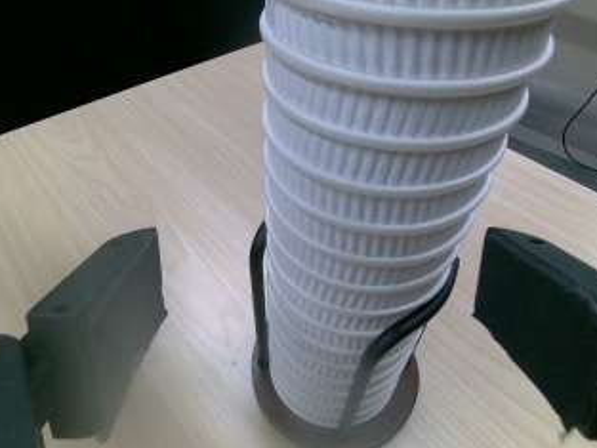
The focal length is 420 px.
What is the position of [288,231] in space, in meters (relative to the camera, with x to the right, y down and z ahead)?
(-0.003, 0.003, 0.146)

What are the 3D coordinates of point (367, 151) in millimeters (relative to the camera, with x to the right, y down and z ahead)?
(18, -19, 107)

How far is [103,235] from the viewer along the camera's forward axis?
35.5 cm

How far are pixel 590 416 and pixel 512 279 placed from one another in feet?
0.089

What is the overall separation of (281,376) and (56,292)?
0.183 m

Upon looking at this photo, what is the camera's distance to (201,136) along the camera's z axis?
1.497 feet

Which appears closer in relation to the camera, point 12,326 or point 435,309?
point 435,309

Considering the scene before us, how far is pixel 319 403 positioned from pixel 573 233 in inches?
11.32

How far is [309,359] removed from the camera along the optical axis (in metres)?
0.191

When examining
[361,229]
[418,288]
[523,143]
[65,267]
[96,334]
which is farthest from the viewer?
[523,143]

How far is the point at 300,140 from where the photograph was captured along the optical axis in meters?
0.117

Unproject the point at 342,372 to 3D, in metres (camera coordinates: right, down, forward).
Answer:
(0.020, 0.068, 0.190)

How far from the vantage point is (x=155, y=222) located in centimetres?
36.7

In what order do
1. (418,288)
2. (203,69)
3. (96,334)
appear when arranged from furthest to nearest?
(203,69) > (418,288) > (96,334)

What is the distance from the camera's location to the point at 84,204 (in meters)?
0.380

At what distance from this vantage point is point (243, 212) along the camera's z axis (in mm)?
378

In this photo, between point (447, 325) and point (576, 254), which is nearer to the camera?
point (447, 325)

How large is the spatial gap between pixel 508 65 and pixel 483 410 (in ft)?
0.785

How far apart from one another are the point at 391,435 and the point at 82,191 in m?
0.339

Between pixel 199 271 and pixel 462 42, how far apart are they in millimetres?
280

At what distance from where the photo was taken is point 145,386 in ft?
0.869

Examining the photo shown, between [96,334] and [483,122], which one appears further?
[483,122]

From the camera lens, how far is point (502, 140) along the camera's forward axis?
0.119 meters
